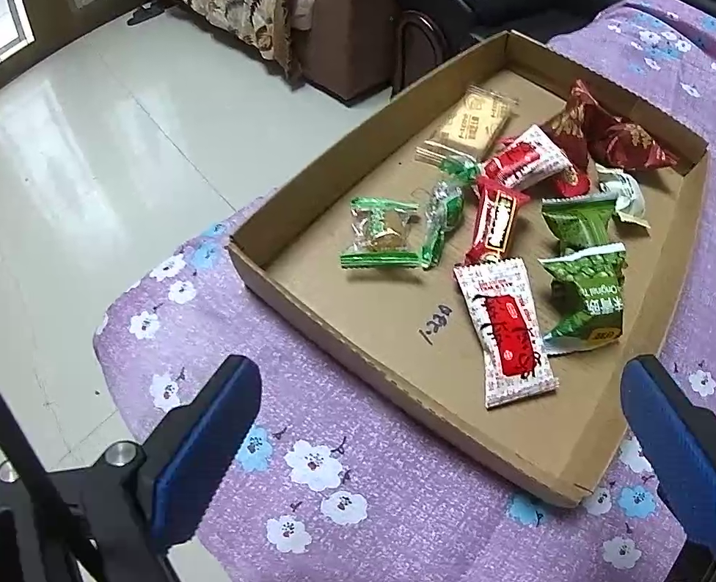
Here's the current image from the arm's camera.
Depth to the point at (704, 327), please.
0.226 meters
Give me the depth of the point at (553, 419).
0.204 meters
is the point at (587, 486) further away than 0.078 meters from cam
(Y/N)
Y
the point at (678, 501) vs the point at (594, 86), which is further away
the point at (594, 86)
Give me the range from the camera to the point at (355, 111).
1.493 meters
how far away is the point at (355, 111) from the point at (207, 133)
0.535 meters
